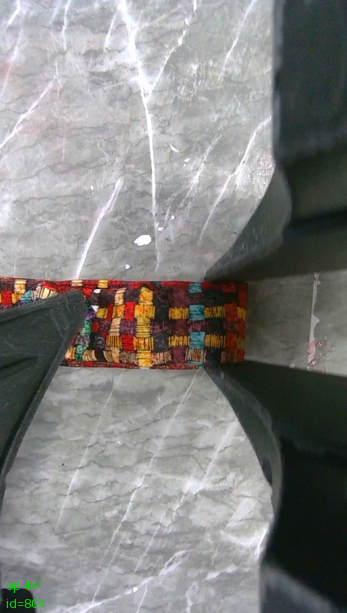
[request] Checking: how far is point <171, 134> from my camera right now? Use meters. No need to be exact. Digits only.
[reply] 0.15
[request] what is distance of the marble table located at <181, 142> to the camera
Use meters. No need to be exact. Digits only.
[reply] 0.15
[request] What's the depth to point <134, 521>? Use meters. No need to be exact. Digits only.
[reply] 0.17
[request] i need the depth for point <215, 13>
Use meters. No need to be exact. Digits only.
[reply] 0.14
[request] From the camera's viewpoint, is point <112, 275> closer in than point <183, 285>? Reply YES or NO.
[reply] NO
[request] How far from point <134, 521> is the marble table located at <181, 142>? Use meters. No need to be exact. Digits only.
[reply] 0.20
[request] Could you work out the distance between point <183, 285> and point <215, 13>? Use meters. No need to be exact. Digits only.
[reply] 0.13
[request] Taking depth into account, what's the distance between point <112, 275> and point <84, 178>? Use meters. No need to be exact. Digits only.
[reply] 0.05
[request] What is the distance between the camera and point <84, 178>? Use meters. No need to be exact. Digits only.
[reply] 0.16
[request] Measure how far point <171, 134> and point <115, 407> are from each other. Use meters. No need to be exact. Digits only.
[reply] 0.14
